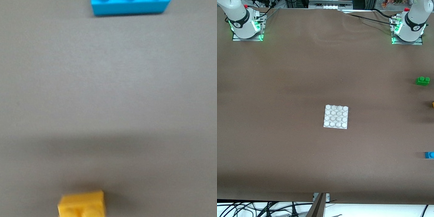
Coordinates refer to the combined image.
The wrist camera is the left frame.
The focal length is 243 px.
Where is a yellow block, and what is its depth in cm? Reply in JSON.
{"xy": [81, 209], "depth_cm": 33.5}
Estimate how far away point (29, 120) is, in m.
0.347
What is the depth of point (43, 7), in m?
0.317
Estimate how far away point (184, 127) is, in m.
0.344
